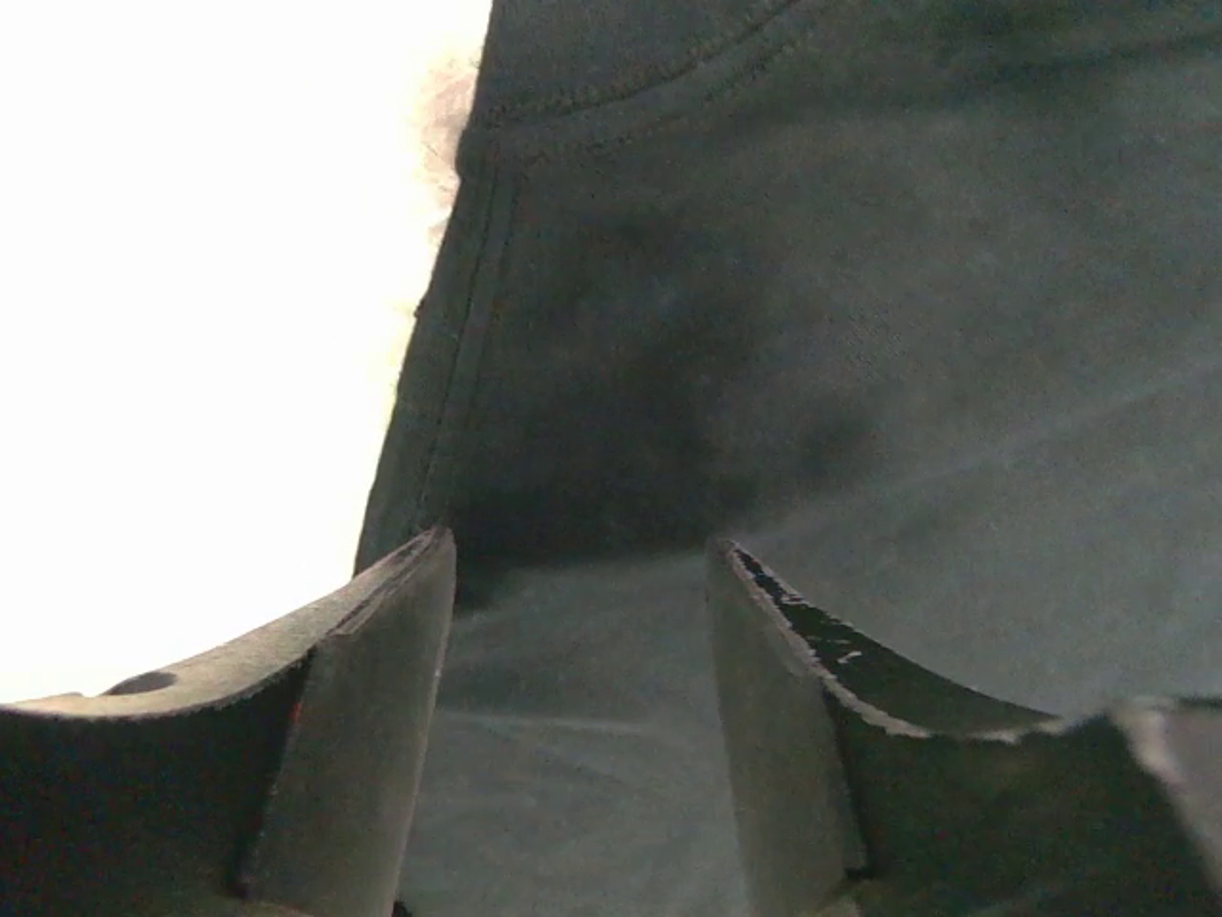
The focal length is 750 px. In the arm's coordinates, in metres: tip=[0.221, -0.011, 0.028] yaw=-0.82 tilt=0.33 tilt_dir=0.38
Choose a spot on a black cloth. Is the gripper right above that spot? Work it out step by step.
Black cloth: pixel (842, 285)
Spot straight below the gripper: (571, 490)
Error right in the image: about 0.054 m
Error up in the image: about 0.047 m
Image right, in the arm's axes = (cos(yaw), sin(yaw)) = (cos(-0.82), sin(-0.82)) = (0.682, -0.731)
Image up, in the arm's axes = (-sin(yaw), cos(yaw)) = (0.731, 0.682)
Move = error right * image right + error up * image up = 0.054 * (0.682, -0.731) + 0.047 * (0.731, 0.682) = (0.071, -0.007) m
Goal = tip + move = (0.221, -0.011) + (0.071, -0.007) = (0.292, -0.018) m
Distance to move = sqrt(0.071^2 + (-0.007)^2) = 0.071 m
Lined up (within 0.02 m)? 0.071 >= 0.02, so no
